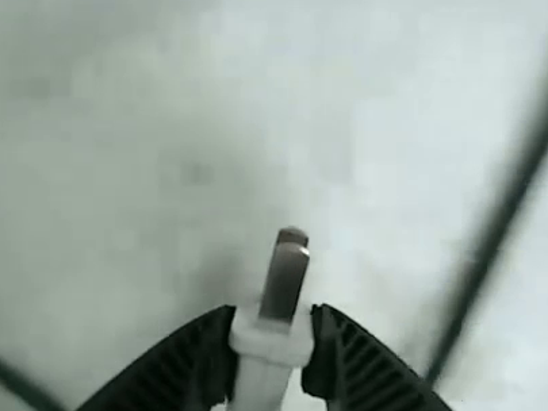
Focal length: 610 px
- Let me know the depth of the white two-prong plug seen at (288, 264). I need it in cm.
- 12.0 centimeters
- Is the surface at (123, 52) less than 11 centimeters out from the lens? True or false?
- False
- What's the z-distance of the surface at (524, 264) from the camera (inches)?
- 6.2 inches
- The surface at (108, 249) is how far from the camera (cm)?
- 16.4 centimeters
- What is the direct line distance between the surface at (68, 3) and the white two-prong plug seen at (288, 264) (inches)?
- 3.5 inches
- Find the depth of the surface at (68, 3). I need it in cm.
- 15.7 centimeters
